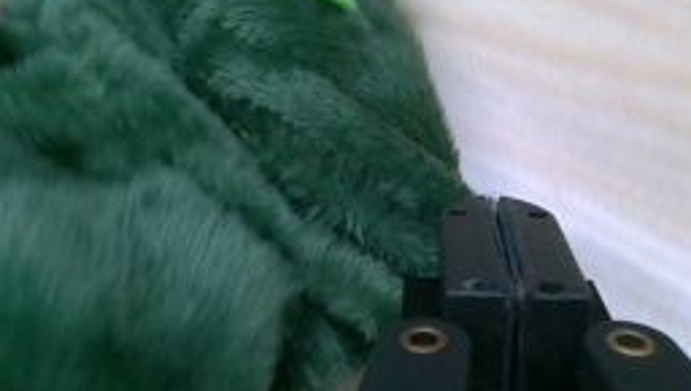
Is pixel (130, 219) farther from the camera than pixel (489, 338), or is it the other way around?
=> Pixel (130, 219)
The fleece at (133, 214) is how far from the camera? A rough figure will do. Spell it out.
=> Ten centimetres
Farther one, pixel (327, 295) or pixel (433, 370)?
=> Pixel (327, 295)
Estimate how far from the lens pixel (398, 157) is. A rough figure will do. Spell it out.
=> Ten centimetres
